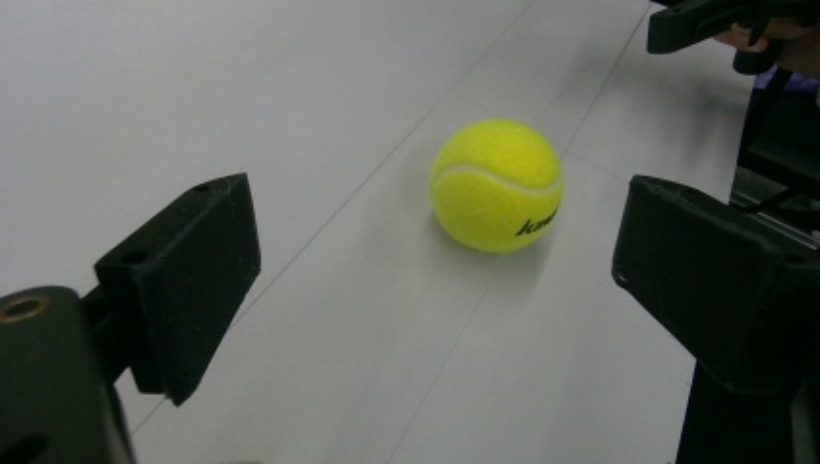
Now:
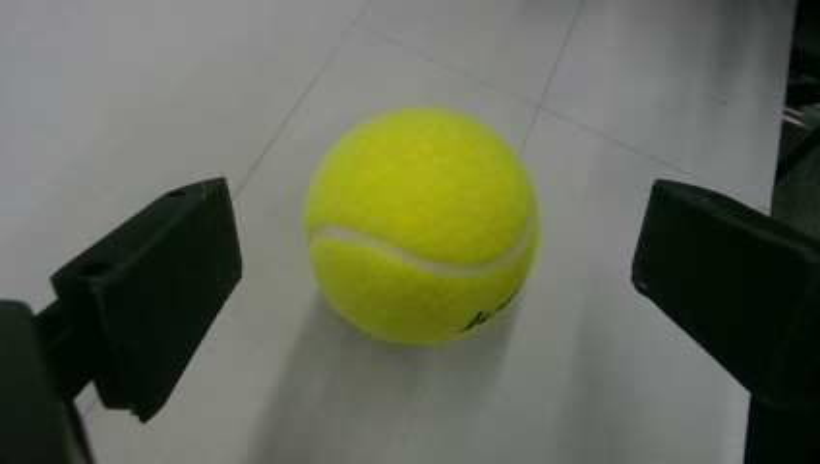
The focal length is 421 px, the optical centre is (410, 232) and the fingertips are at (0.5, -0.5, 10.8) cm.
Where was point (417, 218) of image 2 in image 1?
[503, 158]
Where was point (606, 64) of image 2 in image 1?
[613, 131]
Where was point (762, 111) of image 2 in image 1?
[720, 173]
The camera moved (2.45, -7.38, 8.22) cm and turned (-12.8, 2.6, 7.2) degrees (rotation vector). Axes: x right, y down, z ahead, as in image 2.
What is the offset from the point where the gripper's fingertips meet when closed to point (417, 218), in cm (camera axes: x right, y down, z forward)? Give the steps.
Same point in image 1: (503, 158)
Lens distortion: small
Without the rotation = (503, 158) rotated by (12.8, -2.6, -7.2) degrees = (472, 46)
Disparity in y = 46 - 218 = -172 px
Pixels from centre = 46 - 232 = -186 px
Depth = (focal length * move down - pixels from centre * move ahead) / disparity = (421 * (-7.38) - (-186) * 8.22) / (-172) = (-3106.98 - (-1528.92)) / (-172) = -1578.06 / (-172) = 9.2 cm
Right of the camera = (x - centre x) * depth / focal length = (417 - 410) * 9.2 / 421 = 0.2 cm
Down from the camera = (y - centre y) * depth / focal length = (218 - 232) * 9.2 / 421 = -0.3 cm
From the fingertips = (right, down, depth) - fingertips = (0.2, -0.3, 9.2) - (0.5, -0.5, 10.8) = (-0.3, 0.2, -1.6) cm
Between the fingers? yes
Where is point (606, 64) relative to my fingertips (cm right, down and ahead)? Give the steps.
Same point in image 1: (613, 131)
Lens distortion: small
Without the rotation = (613, 131) rotated by (12.8, -2.6, -7.2) degrees = (586, 1)
Disparity in y = 1 - 64 = -63 px
Pixels from centre = 1 - 232 = -231 px
Depth = (focal length * move down - pixels from centre * move ahead) / disparity = (421 * (-7.38) - (-231) * 8.22) / (-63) = (-3106.98 - (-1898.82)) / (-63) = -1208.16 / (-63) = 19.2 cm
Right of the camera = (x - centre x) * depth / focal length = (606 - 410) * 19.2 / 421 = 8.9 cm
Down from the camera = (y - centre y) * depth / focal length = (64 - 232) * 19.2 / 421 = -7.7 cm
From the fingertips = (right, down, depth) - fingertips = (8.9, -7.7, 19.2) - (0.5, -0.5, 10.8) = (8.4, -7.2, 8.4) cm
Between the fingers? no
